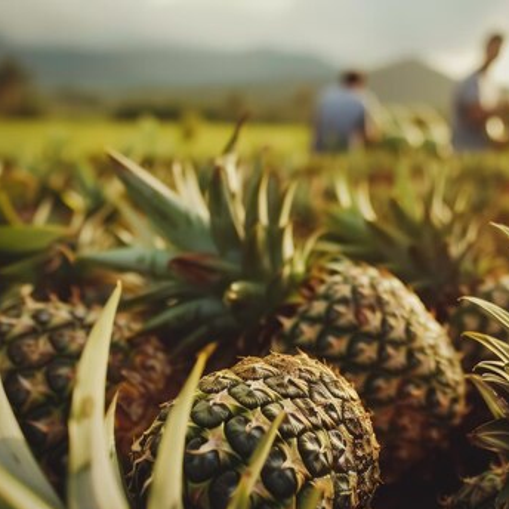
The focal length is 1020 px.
The pineapple crown at pixel <212, 249> measures 0.20m across.
The camera depth at the pineapple crown at pixel <212, 249> is 0.93m.
